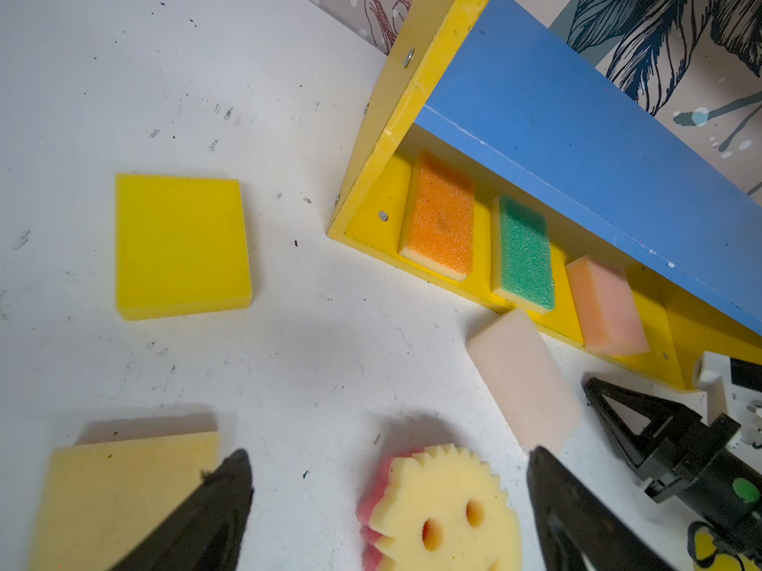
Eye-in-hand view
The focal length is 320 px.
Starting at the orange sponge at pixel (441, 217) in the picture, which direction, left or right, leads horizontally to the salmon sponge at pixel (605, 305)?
right
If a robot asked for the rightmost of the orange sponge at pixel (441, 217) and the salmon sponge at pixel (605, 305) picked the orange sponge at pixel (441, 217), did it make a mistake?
yes
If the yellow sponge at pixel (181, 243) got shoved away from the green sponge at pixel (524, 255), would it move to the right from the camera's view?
no
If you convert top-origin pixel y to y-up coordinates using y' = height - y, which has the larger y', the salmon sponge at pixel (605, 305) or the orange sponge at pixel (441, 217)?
the orange sponge
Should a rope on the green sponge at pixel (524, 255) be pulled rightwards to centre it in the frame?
no
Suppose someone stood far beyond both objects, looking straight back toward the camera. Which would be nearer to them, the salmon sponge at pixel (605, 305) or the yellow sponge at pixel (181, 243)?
the salmon sponge
